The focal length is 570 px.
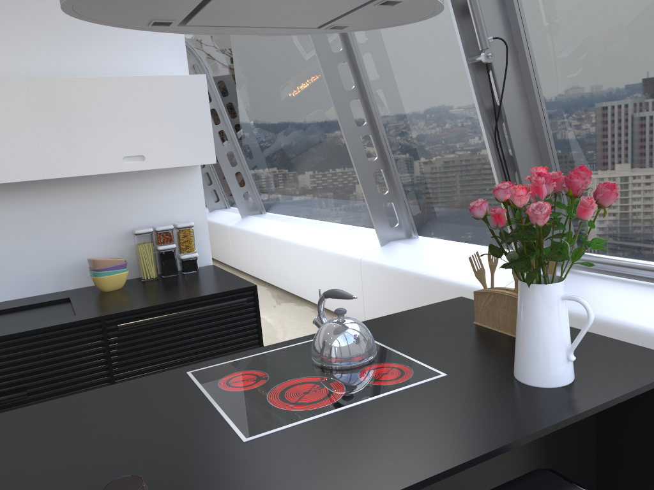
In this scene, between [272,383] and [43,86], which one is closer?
[272,383]

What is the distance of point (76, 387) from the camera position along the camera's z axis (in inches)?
106

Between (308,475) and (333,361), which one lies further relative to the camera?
(333,361)

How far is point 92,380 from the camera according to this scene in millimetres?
2730

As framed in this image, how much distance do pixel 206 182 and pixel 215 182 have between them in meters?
0.15

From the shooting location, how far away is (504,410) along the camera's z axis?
1436 millimetres

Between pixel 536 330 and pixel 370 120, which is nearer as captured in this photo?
pixel 536 330

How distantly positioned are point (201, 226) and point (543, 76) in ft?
7.34

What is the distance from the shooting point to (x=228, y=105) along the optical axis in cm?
723

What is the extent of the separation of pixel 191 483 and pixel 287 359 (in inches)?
28.2

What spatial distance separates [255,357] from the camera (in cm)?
196

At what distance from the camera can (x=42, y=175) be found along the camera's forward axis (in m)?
2.95

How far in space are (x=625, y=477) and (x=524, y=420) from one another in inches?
31.0

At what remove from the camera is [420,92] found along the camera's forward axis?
12.9 ft

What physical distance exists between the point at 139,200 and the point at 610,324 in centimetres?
272

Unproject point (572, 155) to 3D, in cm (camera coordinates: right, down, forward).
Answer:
(134, -49, 309)

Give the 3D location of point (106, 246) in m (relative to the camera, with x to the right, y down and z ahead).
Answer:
(-1.34, 0.01, 3.46)

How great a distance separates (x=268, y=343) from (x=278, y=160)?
2.64 meters

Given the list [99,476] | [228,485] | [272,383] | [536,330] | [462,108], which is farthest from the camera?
[462,108]

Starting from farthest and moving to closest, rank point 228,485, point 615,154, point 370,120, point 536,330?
1. point 370,120
2. point 615,154
3. point 536,330
4. point 228,485

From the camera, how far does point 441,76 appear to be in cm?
370

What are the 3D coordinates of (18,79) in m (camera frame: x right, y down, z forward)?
(-1.55, -0.83, 2.85)

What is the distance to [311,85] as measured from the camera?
5.19m
